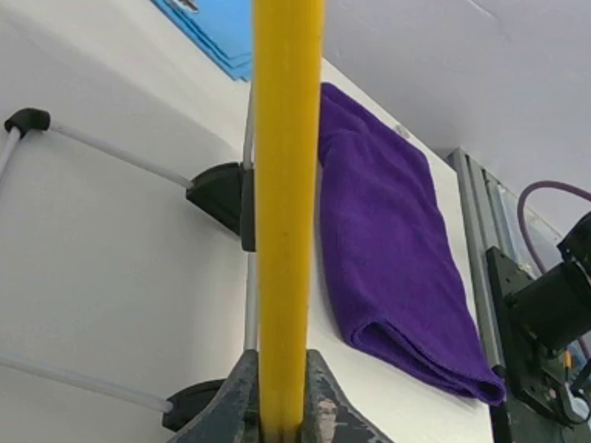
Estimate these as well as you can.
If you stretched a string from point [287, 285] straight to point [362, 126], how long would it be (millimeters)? Estimated: 518 millimeters.
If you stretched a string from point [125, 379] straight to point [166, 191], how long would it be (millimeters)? Estimated: 137 millimeters.
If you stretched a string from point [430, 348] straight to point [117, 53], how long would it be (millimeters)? Estimated: 284 millimeters.
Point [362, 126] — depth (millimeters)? That's 590 millimeters.
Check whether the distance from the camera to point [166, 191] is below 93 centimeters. Yes
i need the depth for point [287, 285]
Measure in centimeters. 8.3 centimeters from the camera.
